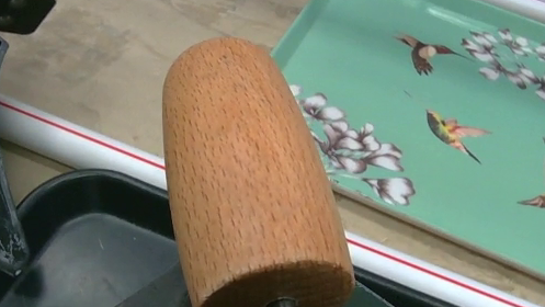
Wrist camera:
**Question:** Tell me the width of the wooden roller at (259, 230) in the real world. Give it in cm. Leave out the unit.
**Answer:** 2.9

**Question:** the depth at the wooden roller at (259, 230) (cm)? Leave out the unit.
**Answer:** 7.6

